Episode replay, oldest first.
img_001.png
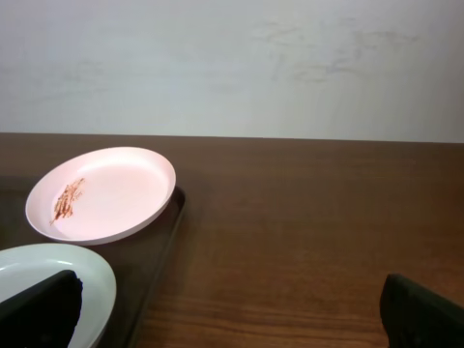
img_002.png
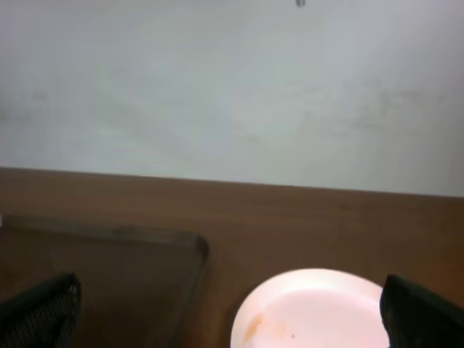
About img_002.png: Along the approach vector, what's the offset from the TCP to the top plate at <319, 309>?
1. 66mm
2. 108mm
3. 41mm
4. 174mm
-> 4
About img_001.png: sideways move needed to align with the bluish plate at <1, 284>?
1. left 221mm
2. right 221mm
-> 1
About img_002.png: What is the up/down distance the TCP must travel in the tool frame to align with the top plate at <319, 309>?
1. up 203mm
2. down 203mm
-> 2
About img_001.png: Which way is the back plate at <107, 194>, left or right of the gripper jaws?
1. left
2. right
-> 1
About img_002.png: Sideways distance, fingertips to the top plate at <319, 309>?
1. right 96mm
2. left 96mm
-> 1
